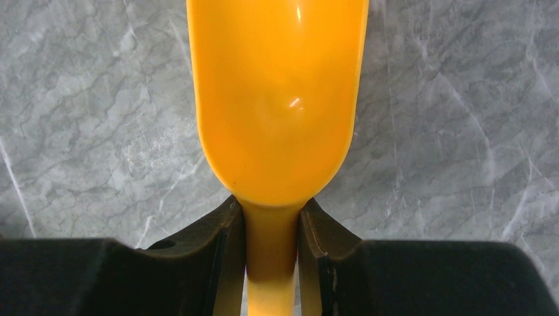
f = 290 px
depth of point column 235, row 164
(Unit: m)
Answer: Roughly 0.107m.
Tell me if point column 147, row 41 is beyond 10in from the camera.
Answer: No
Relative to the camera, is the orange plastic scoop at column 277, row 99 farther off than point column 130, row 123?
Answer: No
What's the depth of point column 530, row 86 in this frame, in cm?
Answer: Roughly 13.2cm from the viewpoint.
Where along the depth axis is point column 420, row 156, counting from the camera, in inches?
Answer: 5.8in.
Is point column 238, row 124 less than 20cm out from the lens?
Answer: Yes
